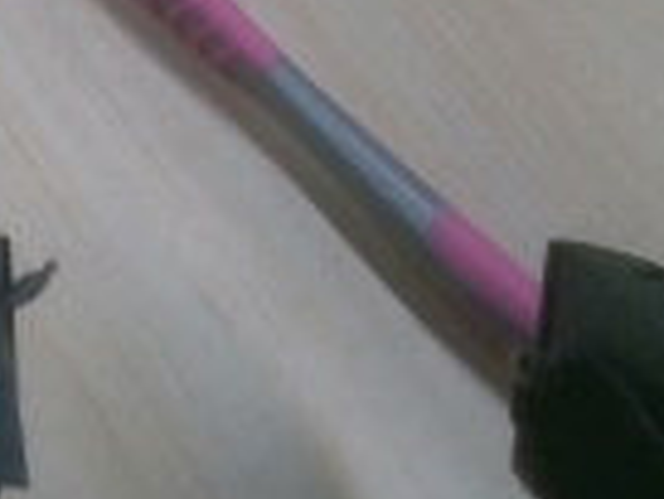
Question: What's the range from the camera to the surface at 16,181? Measure in meters.
Answer: 0.148 m

Question: dist the surface at 351,46 to the surface at 414,118? Measure in meters.
Answer: 0.015 m

Question: So how far away from us is the surface at 608,162 in this picture? Measure in meters.
Answer: 0.173 m

Question: How far apart, point to point, are the surface at 55,31 and the surface at 608,162? Measure in meters.
Answer: 0.088 m

Question: Tell me if the surface at 525,36 is nearer to the camera than 0.08 m.
Answer: no

Question: In three-dimensional space, how far apart are the surface at 16,181 and the surface at 196,380? Measure in meters.
Answer: 0.039 m

Question: Tell me the distance between the camera and the surface at 55,31. Measure in meters.
Answer: 0.157 m

